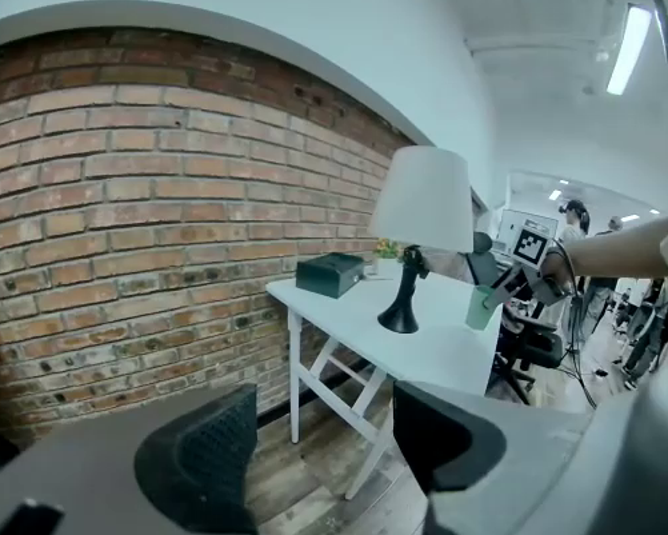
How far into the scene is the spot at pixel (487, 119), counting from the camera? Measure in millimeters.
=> 1777
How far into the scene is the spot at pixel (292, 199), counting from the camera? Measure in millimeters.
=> 651
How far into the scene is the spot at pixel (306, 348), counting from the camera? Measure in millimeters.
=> 877
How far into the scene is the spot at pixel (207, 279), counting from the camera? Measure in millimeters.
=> 522
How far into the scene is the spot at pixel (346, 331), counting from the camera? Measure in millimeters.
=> 407
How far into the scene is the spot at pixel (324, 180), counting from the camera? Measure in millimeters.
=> 719
